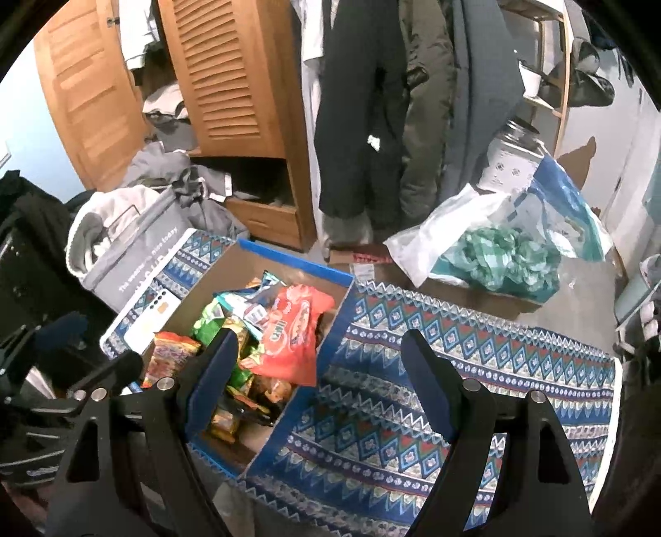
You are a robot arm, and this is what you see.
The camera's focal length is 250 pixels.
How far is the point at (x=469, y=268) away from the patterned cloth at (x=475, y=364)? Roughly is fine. 19 cm.
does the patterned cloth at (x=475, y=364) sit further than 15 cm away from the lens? Yes.
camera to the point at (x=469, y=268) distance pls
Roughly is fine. 45 cm.
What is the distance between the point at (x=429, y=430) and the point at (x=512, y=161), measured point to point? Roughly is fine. 68 cm.
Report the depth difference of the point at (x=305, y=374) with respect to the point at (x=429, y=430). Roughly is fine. -4 cm.
